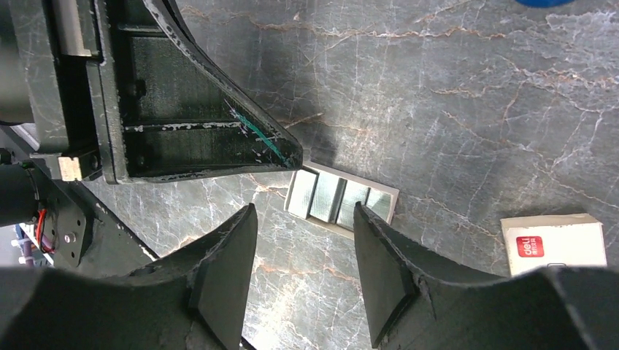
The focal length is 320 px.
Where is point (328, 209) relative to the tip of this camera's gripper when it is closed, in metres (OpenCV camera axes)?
(0.014, 0.003, 0.032)

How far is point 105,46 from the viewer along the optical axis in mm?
114

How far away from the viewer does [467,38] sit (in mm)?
139

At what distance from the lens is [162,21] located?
0.389ft

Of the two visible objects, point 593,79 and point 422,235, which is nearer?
point 593,79

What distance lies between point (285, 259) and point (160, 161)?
0.100 meters

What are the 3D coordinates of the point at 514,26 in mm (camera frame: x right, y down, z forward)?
(86, -62, 130)

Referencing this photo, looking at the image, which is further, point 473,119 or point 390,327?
point 473,119

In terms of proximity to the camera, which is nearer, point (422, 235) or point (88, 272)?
point (422, 235)

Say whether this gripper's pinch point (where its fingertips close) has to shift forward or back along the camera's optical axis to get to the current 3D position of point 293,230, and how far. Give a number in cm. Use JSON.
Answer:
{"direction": "forward", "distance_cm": 4.7}

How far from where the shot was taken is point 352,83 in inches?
6.54

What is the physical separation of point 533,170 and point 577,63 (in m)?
0.044

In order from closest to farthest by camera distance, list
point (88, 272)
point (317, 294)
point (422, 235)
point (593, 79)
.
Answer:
point (593, 79)
point (422, 235)
point (317, 294)
point (88, 272)

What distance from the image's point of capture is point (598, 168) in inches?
4.85

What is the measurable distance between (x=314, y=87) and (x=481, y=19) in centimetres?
8.5

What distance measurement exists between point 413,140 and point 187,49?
109 mm

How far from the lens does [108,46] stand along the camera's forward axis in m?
0.115

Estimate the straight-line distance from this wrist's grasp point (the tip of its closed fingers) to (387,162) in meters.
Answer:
0.050

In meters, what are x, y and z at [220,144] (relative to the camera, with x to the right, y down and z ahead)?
(-0.041, -0.015, 0.147)

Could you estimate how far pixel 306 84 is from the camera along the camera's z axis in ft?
0.587

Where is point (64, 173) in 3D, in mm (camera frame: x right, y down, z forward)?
(-89, -1, 114)

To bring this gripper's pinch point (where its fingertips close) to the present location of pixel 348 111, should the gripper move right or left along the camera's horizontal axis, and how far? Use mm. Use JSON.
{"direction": "right", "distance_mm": 23}

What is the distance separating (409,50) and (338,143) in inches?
2.28

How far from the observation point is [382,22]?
0.510 ft

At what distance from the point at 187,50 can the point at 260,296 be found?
0.162 m

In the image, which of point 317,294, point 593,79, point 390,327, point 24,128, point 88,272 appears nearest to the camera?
point 390,327

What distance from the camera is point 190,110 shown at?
14.0cm
